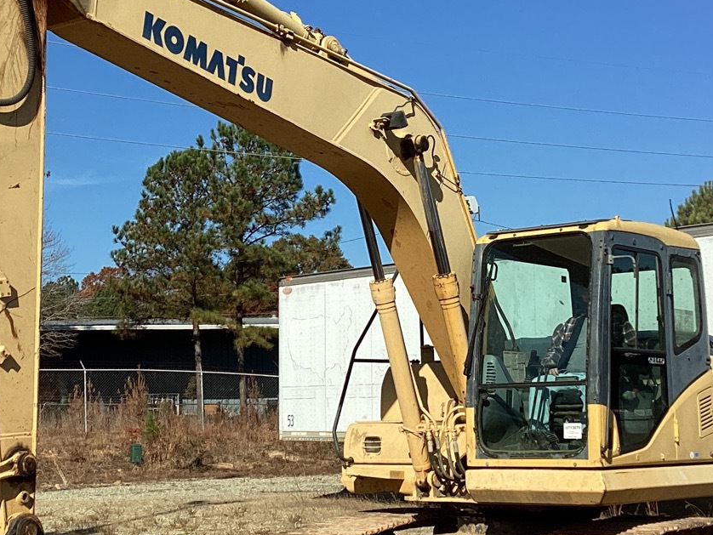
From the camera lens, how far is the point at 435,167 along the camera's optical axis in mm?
9372

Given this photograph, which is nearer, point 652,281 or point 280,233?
point 652,281

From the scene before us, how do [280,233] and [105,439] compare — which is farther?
[280,233]

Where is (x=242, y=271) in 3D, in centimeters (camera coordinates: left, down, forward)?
(372, 14, 4263)

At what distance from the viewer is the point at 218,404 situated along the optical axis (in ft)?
116

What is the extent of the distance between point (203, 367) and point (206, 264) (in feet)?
19.1

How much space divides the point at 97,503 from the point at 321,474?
26.6ft

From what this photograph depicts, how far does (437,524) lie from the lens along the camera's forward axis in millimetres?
9657

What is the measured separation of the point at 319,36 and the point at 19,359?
3.26 meters

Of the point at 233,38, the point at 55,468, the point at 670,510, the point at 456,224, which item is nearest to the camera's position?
the point at 233,38

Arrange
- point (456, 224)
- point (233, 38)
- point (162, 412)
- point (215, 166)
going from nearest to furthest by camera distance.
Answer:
point (233, 38) → point (456, 224) → point (162, 412) → point (215, 166)

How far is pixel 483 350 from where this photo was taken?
891cm

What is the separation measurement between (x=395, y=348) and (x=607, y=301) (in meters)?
1.48

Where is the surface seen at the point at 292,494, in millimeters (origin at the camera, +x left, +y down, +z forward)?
(1082, 3804, 22068)

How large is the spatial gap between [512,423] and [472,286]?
1.03 meters

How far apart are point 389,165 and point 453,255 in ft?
2.83

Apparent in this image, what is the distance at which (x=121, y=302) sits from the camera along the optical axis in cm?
4303

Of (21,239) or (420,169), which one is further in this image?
(420,169)

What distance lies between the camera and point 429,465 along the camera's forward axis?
9.10m

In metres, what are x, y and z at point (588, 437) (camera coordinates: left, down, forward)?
(-1.44, 1.06, 8.36)

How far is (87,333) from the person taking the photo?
46.2 m

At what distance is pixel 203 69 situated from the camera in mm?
7591

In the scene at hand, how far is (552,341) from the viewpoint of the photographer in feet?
29.2
